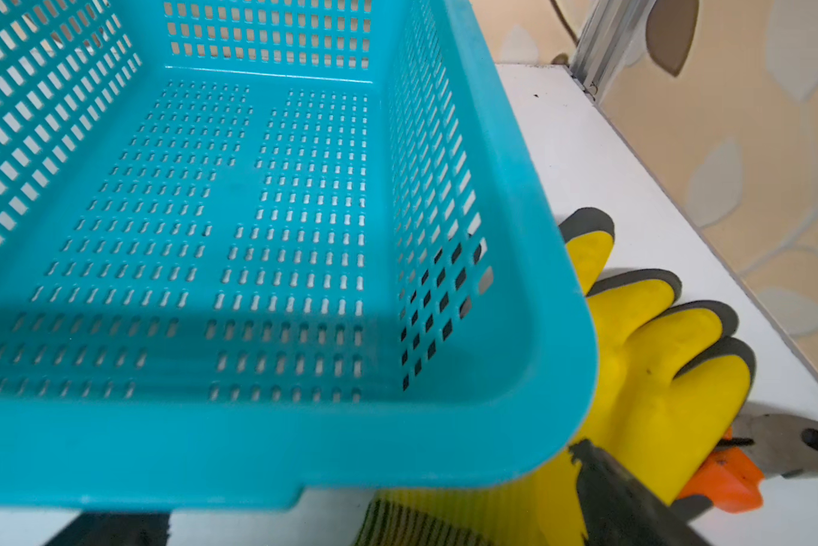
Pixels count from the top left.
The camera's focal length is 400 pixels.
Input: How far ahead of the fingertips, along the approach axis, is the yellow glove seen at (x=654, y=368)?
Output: That'd be 2.9 in.
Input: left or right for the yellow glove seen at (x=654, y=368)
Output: It's right for the yellow glove seen at (x=654, y=368).
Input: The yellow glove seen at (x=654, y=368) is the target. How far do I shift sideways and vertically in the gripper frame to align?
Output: You'd move 4.9 in right and 1.4 in down.
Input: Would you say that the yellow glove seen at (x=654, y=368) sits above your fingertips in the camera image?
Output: Yes.
